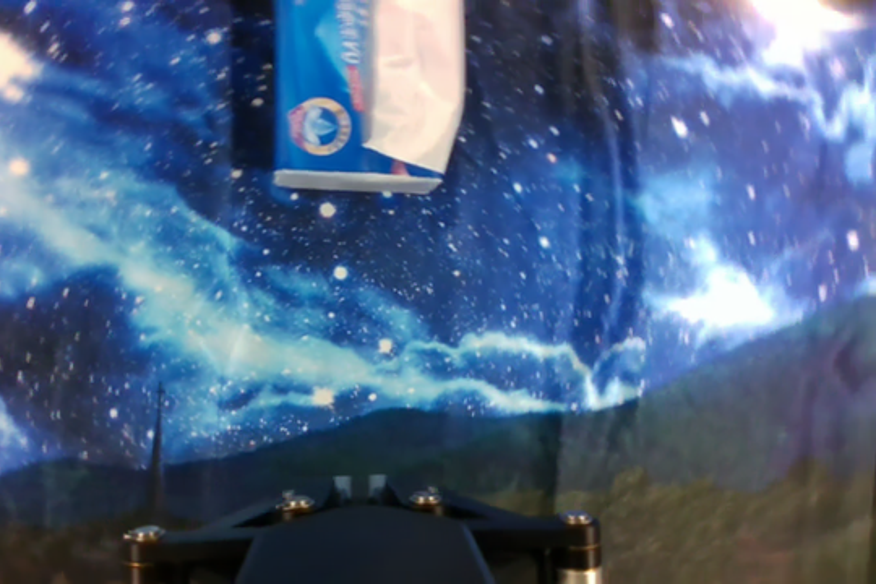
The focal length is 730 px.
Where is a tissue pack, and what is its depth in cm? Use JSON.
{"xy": [369, 51], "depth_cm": 39.1}
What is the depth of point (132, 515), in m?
0.42
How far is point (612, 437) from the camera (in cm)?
47.0
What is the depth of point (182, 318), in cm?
42.8
